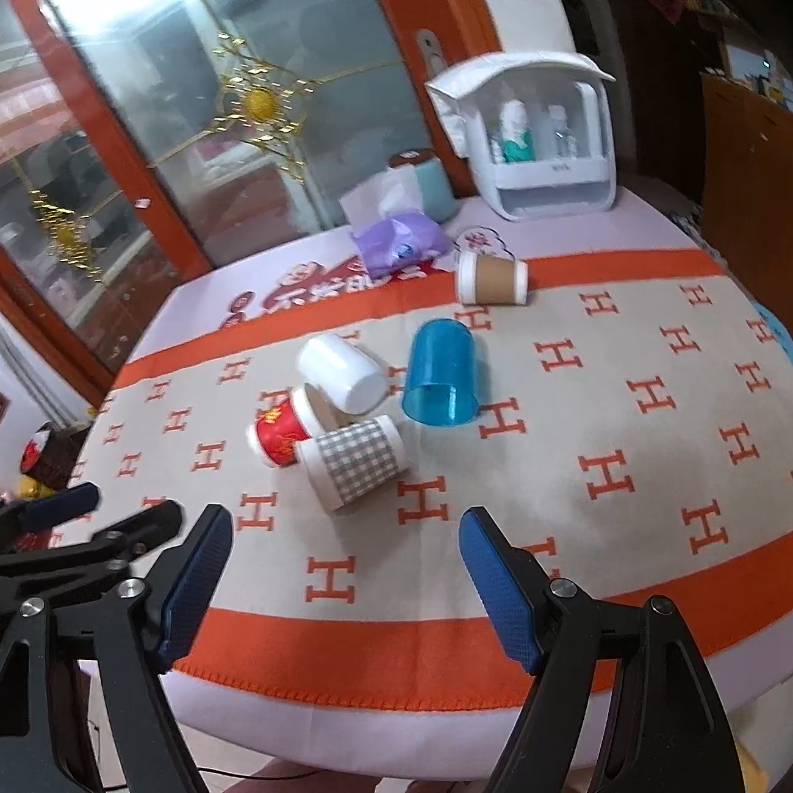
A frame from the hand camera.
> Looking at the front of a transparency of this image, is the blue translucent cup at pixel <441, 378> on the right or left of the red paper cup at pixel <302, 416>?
Right
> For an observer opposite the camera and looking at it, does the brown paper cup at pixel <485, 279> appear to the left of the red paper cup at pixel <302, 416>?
Yes
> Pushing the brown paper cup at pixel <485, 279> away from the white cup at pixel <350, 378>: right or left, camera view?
Right
